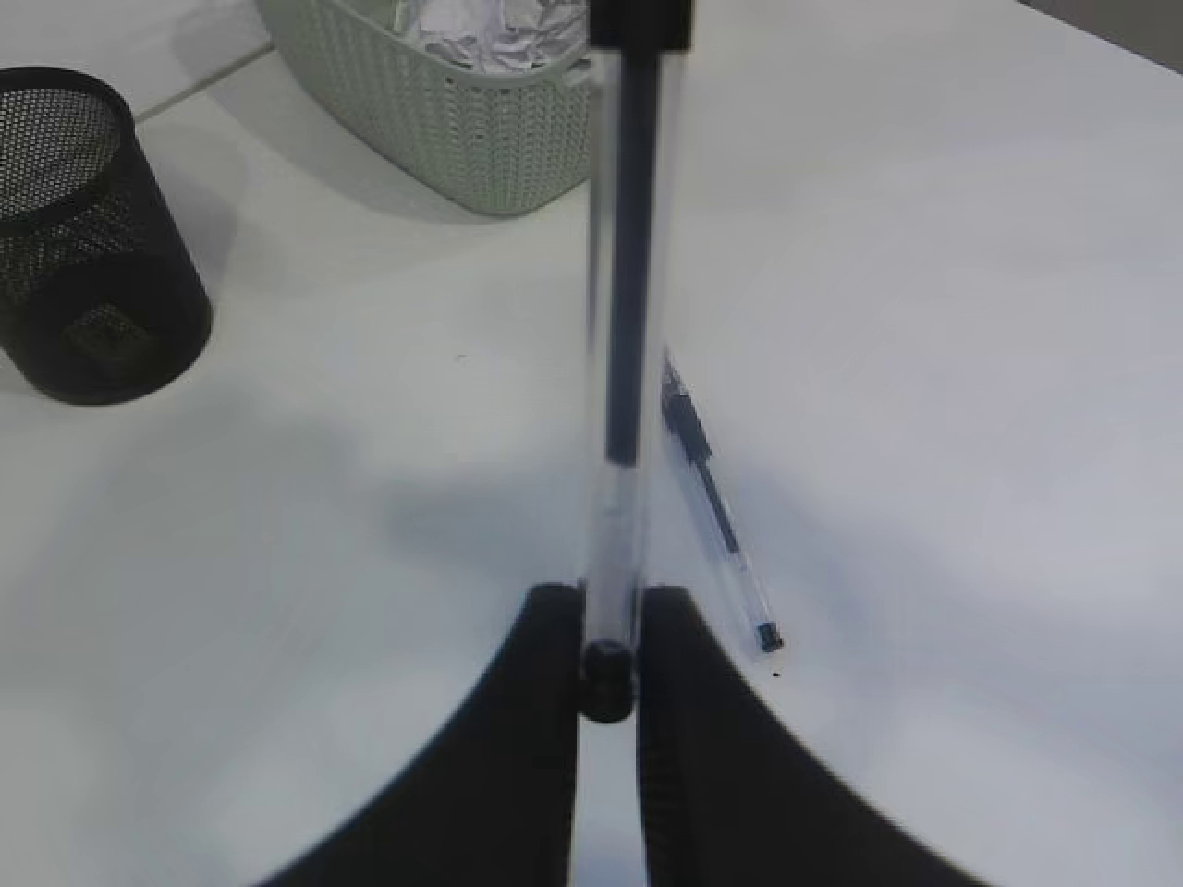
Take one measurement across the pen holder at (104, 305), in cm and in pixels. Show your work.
Real size ~ 12.3 cm
Edge pixels: (106, 85), (106, 401)
Apparent size = 401 - 85 = 316 px
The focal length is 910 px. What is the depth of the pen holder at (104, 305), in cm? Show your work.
Depth = focal length * real size / apparent size = 910 * 12.3 / 316 = 35.4 cm
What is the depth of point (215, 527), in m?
0.350
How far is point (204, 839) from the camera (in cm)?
28.9
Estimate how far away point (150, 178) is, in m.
0.342
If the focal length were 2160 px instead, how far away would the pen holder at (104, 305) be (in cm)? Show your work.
Depth = focal length * real size / apparent size = 2160 * 12.3 / 316 = 84.1 cm
